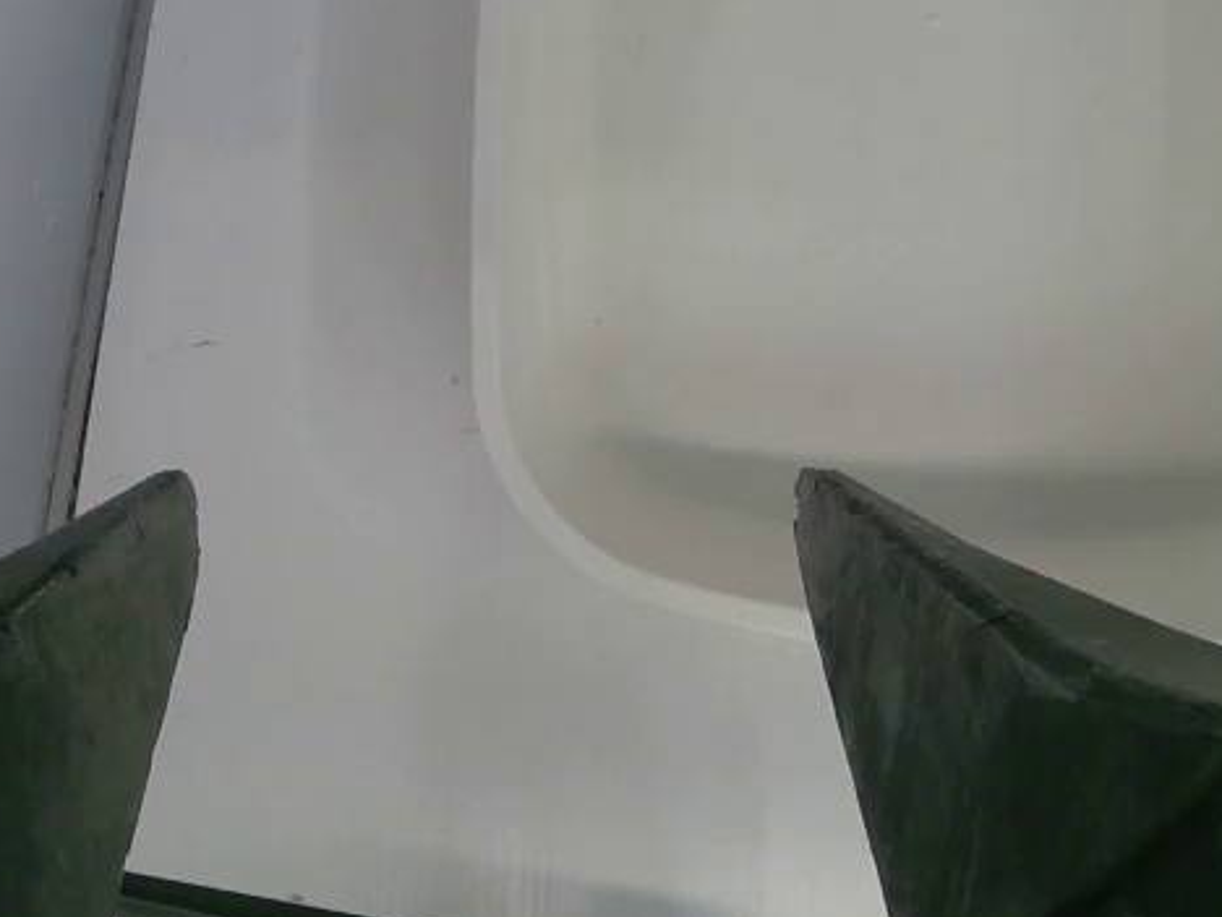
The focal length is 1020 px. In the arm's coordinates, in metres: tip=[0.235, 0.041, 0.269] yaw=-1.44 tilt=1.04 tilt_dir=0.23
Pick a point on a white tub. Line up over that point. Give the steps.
White tub: pixel (904, 66)
Going straight down, the gripper lands at: (594, 516)
Error right in the image ≈ 0.121 m
Error up in the image ≈ 0.175 m
Image right, in the arm's axes = (cos(yaw), sin(yaw)) = (cos(-1.44), sin(-1.44)) = (0.130, -0.991)
Image up, in the arm's axes = (-sin(yaw), cos(yaw)) = (0.991, 0.130)
Move = error right · image right + error up · image up = 0.121 · (0.130, -0.991) + 0.175 · (0.991, 0.130) = (0.189, -0.097) m
Target = tip + move = (0.235, 0.041) + (0.189, -0.097) = (0.424, -0.056) m
Distance to move = √(0.189² + (-0.097)²) = 0.212 m
Lined up already (within 0.02 m)? 0.212 ≥ 0.02, so no
